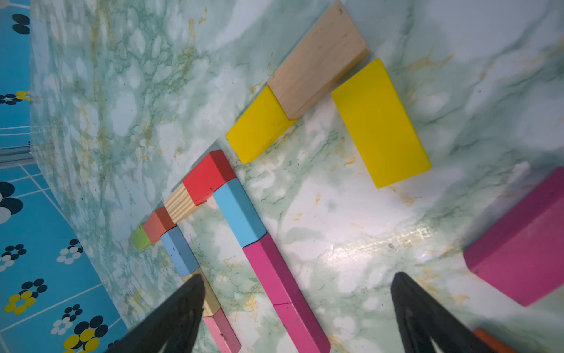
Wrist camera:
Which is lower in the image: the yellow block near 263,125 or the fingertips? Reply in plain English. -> In the image, the fingertips appear lower than the yellow block near 263,125.
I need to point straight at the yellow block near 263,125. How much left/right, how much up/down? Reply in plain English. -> Move 0.023 metres left and 0.052 metres up to align with the yellow block near 263,125.
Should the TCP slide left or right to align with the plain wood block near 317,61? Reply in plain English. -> The plain wood block near 317,61? right.
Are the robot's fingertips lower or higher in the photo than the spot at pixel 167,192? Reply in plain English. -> In the photo, the robot's fingertips appear lower than the spot at pixel 167,192.
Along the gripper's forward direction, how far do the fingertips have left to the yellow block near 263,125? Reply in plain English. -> 0.082 metres more.
